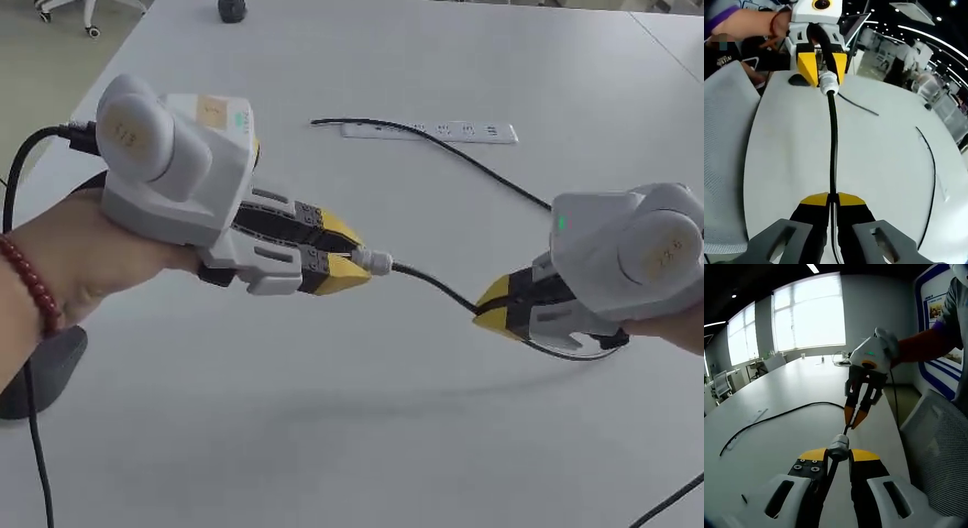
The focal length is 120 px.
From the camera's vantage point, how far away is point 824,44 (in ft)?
0.471

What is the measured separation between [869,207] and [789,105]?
0.337 metres

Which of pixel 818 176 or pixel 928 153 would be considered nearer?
pixel 818 176

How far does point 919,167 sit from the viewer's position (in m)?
0.296

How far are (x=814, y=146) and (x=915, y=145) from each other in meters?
0.356

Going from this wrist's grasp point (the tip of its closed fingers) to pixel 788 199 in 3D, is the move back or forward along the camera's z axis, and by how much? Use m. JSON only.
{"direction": "forward", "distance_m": 0.048}

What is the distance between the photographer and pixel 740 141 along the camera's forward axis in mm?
212

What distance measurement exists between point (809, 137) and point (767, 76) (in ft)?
2.624

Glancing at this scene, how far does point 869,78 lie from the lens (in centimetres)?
64.3

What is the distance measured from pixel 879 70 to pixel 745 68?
4.465 meters

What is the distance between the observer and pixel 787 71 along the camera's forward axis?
0.476 metres

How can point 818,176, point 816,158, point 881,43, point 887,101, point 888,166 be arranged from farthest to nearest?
point 881,43, point 887,101, point 888,166, point 816,158, point 818,176

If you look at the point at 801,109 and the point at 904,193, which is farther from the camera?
the point at 801,109

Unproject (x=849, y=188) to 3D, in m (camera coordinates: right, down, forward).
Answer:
(0.028, 0.112, 0.214)

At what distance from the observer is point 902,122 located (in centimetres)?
42.1

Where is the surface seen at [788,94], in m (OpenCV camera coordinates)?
(-0.158, -0.127, 0.356)

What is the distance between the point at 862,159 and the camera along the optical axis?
0.267 metres

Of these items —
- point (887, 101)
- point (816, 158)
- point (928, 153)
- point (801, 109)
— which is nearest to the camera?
point (816, 158)

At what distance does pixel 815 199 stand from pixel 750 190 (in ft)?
0.549

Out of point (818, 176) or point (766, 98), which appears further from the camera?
point (766, 98)

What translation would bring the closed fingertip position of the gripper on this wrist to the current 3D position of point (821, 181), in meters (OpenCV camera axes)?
(-0.025, 0.029, 0.087)

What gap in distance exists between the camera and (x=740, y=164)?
190mm

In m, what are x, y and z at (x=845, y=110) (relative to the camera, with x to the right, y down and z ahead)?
(0.031, -0.067, 0.368)

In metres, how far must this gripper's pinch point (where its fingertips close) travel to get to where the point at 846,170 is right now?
0.119

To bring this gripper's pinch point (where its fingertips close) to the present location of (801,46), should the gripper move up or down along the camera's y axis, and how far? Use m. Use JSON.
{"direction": "up", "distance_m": 0.181}

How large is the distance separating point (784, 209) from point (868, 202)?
165 millimetres

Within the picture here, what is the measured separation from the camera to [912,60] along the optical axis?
2177 millimetres
